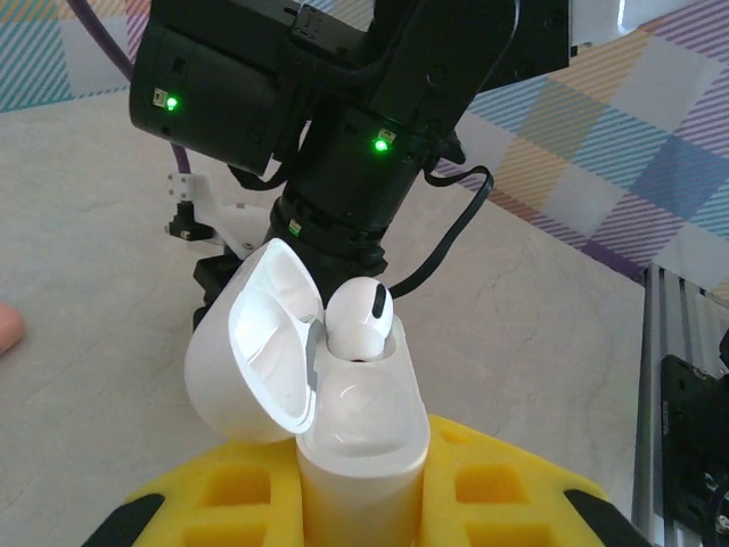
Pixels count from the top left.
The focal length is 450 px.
Estimate the distance between the camera and the white earbud located at (362, 323). Round it. Reply in plain English.
Answer:
It's 4 inches away.
Distance of the surface at (79, 396) from the lens? Round it. Reply in plain English.
Answer:
Close to 11 inches.
Distance of the surface at (48, 442) from the lens? Round it. Reply in plain English.
Answer:
Roughly 10 inches from the viewpoint.
Looking at this photo, would you say the surface at (376, 448) is nearer to the camera than the surface at (554, 433)?
Answer:
yes
Give me the range from the camera to the surface at (261, 447). Round it. Reply in plain English.
Answer:
Around 3 inches.
distance camera the surface at (674, 382)
Round it. Reply in plain English.
Answer:
It's about 18 inches away.
